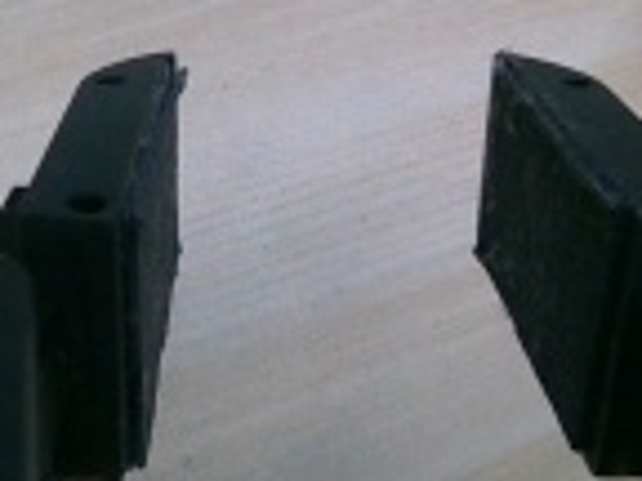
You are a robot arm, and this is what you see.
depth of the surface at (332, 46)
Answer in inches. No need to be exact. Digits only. 7
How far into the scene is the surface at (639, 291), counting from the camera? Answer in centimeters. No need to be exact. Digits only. 8
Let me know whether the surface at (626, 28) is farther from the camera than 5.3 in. yes
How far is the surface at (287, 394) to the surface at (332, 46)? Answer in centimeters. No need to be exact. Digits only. 7
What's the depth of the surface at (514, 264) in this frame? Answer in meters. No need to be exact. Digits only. 0.11
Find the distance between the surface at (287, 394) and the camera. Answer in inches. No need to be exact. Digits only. 6
